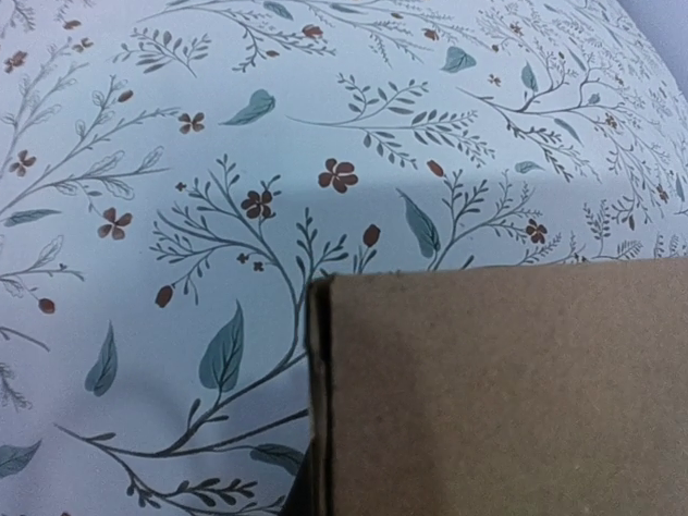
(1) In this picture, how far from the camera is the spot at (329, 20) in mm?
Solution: 183
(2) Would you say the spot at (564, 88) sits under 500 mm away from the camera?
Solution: yes
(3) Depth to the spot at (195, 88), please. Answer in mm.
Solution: 150
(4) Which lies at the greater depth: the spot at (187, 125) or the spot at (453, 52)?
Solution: spot at (453, 52)
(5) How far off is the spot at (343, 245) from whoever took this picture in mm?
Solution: 145
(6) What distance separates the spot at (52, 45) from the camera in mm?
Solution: 138
